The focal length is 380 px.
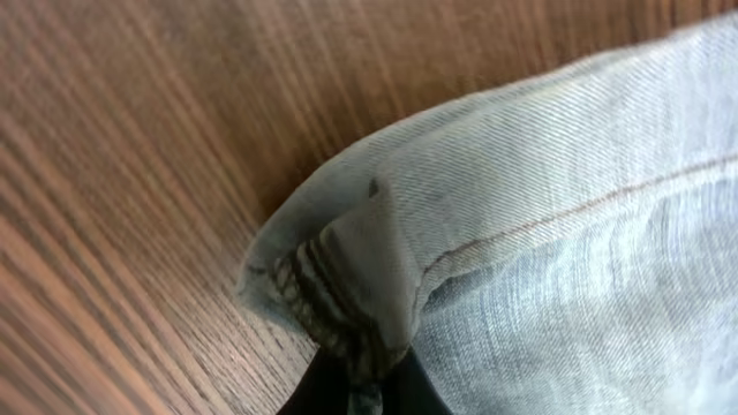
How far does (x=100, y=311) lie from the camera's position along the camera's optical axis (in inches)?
3.42

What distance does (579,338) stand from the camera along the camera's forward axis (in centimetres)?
10.6

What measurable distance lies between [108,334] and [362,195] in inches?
2.77

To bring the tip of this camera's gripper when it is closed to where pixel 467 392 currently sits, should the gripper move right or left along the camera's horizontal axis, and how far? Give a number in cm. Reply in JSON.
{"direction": "right", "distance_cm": 3.0}

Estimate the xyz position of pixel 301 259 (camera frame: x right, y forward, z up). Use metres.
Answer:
(-0.015, 0.083, -0.011)

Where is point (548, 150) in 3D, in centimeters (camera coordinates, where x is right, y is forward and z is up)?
(3.9, 8.2, 1.3)

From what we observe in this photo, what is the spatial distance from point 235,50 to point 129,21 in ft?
0.060

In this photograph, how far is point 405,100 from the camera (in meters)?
0.075

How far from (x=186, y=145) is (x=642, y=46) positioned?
0.310ft

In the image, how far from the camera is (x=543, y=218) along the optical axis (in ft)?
0.289

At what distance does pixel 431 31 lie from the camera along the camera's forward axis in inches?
2.77

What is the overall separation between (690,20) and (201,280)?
118 millimetres

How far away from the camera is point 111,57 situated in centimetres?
6.7

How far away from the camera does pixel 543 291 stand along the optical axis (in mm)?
97

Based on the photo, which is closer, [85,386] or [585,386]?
[85,386]

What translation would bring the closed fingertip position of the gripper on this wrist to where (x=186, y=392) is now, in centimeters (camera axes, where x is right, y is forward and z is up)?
(-4.8, 0.4, -1.5)

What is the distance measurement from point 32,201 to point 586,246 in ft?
0.409

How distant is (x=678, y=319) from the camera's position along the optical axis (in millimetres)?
107

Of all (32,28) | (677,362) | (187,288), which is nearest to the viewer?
(32,28)

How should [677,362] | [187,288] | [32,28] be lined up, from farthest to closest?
1. [677,362]
2. [187,288]
3. [32,28]

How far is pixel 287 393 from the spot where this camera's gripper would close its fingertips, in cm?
2.9

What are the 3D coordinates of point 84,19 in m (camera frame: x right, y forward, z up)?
(-0.049, 0.064, 0.033)

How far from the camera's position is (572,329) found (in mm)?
104

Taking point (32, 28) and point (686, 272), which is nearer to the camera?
point (32, 28)

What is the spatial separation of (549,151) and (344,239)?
49 millimetres

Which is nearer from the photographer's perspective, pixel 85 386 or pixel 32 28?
pixel 32 28

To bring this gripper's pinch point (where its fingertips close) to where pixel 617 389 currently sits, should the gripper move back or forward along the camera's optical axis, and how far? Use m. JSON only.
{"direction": "forward", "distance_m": 0.022}
